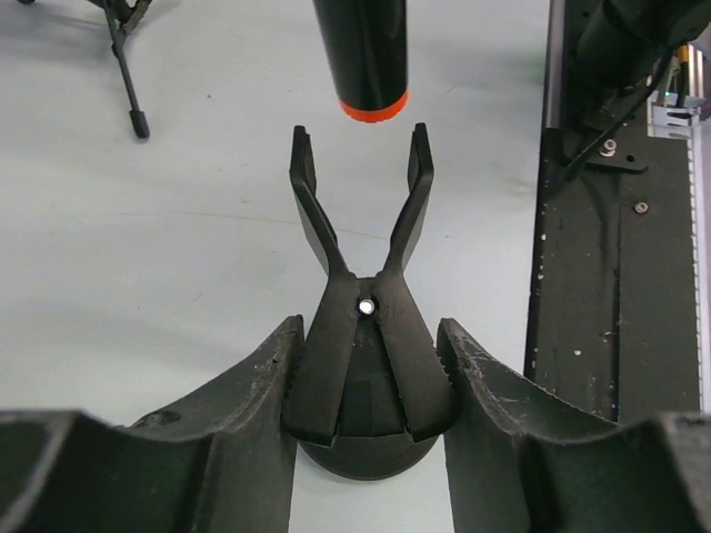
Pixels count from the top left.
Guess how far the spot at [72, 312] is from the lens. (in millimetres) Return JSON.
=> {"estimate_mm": 362}
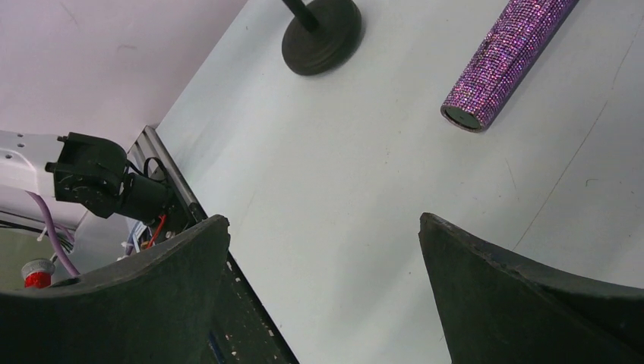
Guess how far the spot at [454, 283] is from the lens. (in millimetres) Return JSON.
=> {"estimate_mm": 110}
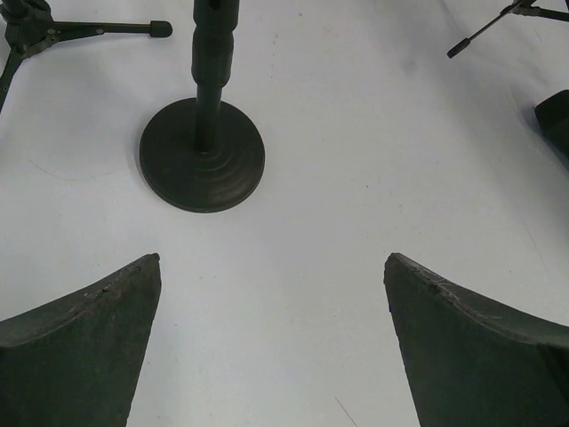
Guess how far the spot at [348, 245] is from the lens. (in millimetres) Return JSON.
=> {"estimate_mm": 351}
